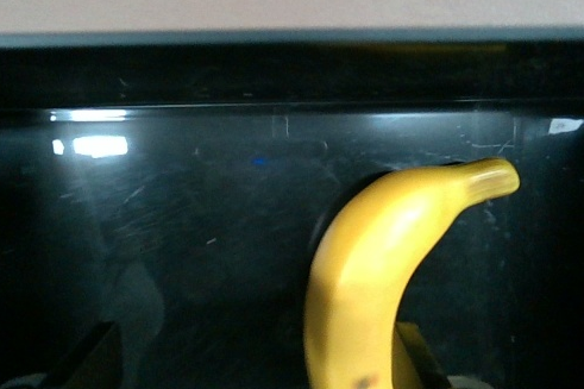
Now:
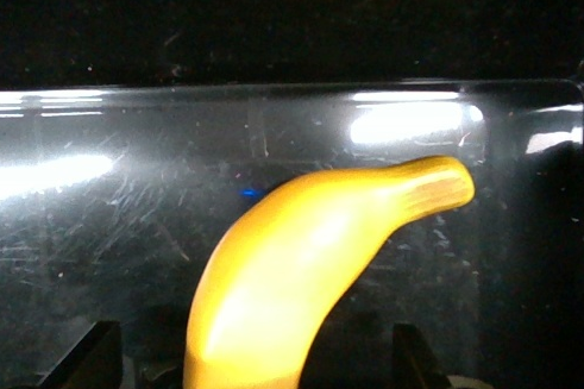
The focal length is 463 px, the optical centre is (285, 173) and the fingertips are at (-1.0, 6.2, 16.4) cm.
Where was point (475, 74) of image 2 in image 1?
[497, 95]
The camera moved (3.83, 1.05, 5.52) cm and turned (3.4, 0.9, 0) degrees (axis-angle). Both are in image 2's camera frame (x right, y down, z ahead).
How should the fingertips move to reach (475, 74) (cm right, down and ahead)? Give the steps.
Same point in image 1: (497, 95)
Lens distortion: small
With the camera's turn undone = (497, 95) rotated by (-3.4, -0.9, 0) degrees = (487, 123)
Parallax in y = 123 - 74 = 49 px
Pixels from centre = 123 - 173 = -50 px
Depth = (focal length * move down - pixels from centre * move ahead) / parallax = (463 * 1.05 - (-50) * 5.52) / 49 = (486.15 - (-276)) / 49 = 762.15 / 49 = 15.6 cm
Right of the camera = (x - centre x) * depth / focal length = (475 - 285) * 15.6 / 463 = 6.4 cm
Down from the camera = (y - centre y) * depth / focal length = (74 - 173) * 15.6 / 463 = -3.3 cm
Offset = (right, down, depth) - fingertips = (6.4, -3.3, 15.6) - (-1.0, 6.2, 16.4) = (7.4, -9.5, -0.8) cm
Is that point where the fingertips would close? no
